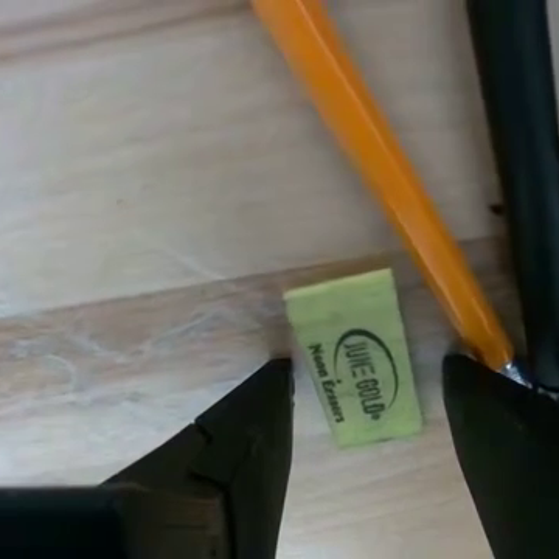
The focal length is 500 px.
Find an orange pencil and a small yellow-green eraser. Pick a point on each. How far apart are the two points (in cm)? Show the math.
Orange pencil: pixel (379, 171), depth ~ 7.7 cm
Small yellow-green eraser: pixel (356, 373), depth ~ 9.8 cm
Difference in the image plane ~ 3.5 cm
Depth difference = 9.8 - 7.7 = 2.1 cm
Total distance = sqrt(difference in the image plane**2 + depth difference**2) = sqrt(3.5**2 + 2.1**2) = 4.1 cm
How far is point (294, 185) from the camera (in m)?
0.08
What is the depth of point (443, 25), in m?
0.07
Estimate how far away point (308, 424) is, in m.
0.12
